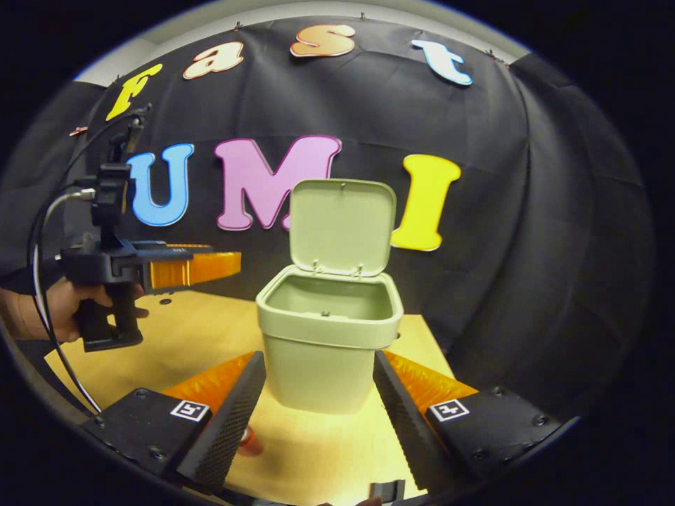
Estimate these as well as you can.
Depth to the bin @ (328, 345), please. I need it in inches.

about 10.5 inches

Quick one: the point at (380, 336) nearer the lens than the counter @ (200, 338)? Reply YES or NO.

YES

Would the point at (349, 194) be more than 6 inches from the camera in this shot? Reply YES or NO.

YES

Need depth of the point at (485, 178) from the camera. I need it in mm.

about 509 millimeters

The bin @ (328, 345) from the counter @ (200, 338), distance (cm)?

about 48.5 centimeters

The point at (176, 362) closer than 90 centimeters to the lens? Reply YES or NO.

YES

